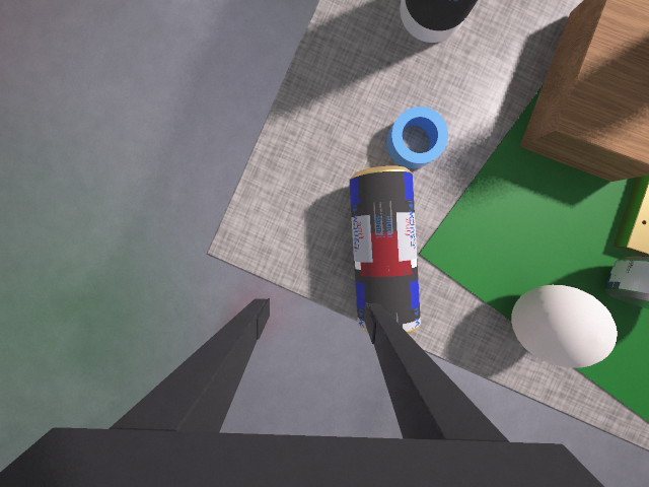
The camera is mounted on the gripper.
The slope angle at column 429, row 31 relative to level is 89°.
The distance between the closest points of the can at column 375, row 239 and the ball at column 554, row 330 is 3.3 inches.
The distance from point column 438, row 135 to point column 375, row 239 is 4.5 inches.
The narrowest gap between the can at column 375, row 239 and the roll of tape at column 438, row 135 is 0.5 inches.
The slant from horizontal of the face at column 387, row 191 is 1°.
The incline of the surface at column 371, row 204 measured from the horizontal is 30°.
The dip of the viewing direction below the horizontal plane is 88°.
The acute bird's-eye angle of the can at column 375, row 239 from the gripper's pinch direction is 84°.
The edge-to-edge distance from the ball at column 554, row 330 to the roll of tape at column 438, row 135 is 5.6 inches.
